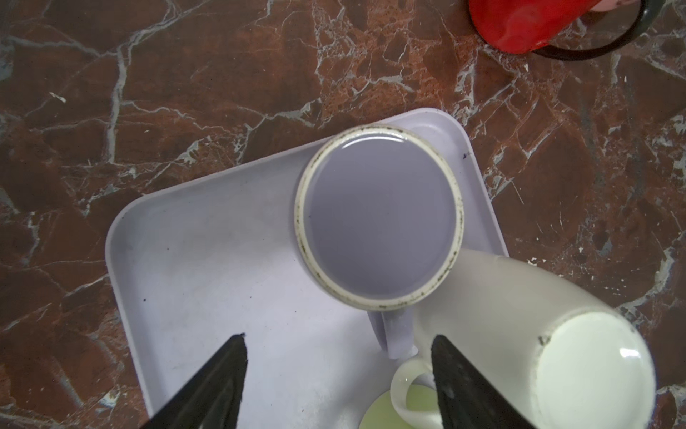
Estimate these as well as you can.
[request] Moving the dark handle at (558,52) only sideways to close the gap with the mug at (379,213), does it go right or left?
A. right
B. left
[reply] B
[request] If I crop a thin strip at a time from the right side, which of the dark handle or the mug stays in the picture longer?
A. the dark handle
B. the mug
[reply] B
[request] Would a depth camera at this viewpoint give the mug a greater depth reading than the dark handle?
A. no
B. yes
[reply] A
